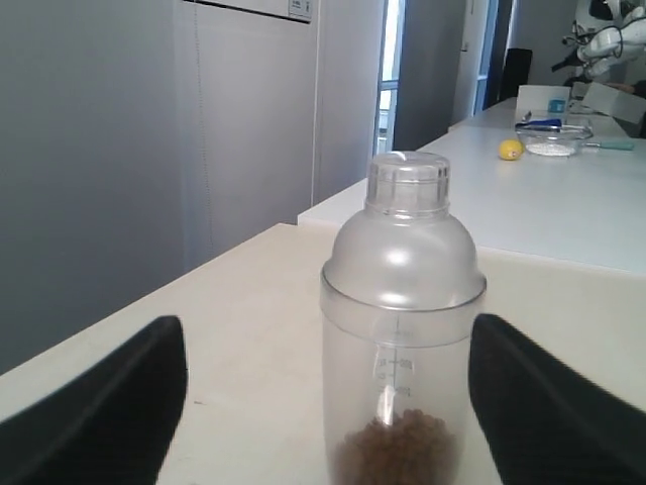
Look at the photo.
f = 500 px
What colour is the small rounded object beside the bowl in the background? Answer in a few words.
Yellow
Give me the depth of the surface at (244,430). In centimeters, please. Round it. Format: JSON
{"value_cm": 38}
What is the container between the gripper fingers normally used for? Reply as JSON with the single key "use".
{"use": "shaking and mixing drinks"}
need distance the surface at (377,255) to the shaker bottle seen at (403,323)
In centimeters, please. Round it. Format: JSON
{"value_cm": 3}
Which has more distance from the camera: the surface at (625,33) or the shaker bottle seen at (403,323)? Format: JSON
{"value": "surface at (625,33)"}
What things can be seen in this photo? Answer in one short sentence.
A clear shaker with brown pieces inside, two dark gripper fingers, pale tabletops, a grey partition, a clear bowl, a small rounded object and part of a white robot arm are in view.
